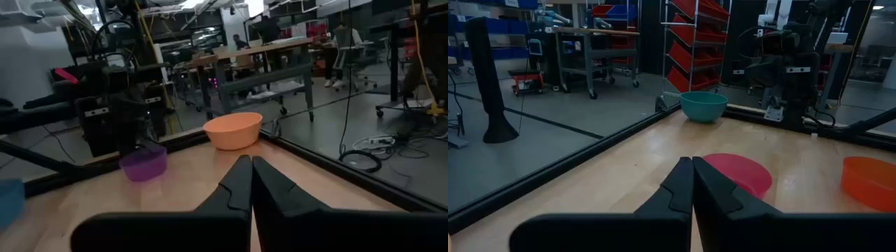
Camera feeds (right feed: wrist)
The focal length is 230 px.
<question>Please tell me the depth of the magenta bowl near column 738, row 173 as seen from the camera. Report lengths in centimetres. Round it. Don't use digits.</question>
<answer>forty-one centimetres</answer>
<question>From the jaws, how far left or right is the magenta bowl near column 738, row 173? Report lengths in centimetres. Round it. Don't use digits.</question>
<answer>eleven centimetres to the right</answer>
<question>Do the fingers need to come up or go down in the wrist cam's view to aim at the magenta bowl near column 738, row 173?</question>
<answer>down</answer>
